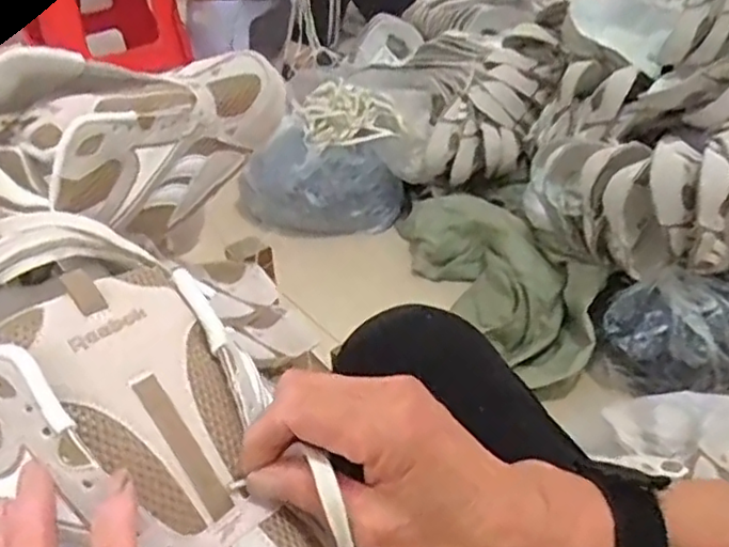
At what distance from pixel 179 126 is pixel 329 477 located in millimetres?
271

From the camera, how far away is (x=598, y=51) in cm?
127.1

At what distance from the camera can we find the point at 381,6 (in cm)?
223.5

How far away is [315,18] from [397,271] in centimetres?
107.9

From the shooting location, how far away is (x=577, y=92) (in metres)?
1.278

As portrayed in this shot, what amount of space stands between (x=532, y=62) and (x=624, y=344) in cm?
62.9

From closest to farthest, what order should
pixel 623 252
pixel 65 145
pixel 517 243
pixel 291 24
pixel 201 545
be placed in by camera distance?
pixel 201 545
pixel 65 145
pixel 623 252
pixel 517 243
pixel 291 24

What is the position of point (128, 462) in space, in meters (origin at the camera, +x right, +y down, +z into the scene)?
(-0.094, 0.075, 0.268)

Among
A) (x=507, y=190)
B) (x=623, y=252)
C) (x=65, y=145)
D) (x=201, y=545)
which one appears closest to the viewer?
(x=201, y=545)

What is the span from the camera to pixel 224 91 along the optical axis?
0.490 metres

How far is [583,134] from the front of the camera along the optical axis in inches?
50.26

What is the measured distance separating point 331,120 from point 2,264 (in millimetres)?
1147

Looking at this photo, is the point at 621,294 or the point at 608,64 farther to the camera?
the point at 608,64

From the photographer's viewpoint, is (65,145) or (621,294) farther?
(621,294)

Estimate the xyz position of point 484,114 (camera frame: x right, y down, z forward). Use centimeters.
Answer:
(23.4, -31.1, 137.8)

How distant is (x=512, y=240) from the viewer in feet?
4.002

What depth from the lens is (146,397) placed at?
0.281 metres

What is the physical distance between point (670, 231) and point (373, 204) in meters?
0.582

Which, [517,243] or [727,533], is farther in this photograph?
[517,243]

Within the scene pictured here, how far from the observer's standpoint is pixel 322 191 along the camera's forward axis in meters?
1.322

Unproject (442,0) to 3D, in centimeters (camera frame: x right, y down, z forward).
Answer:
(20.0, -70.5, 181.5)

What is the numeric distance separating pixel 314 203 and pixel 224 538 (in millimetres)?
1082

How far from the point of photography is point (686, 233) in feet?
3.277
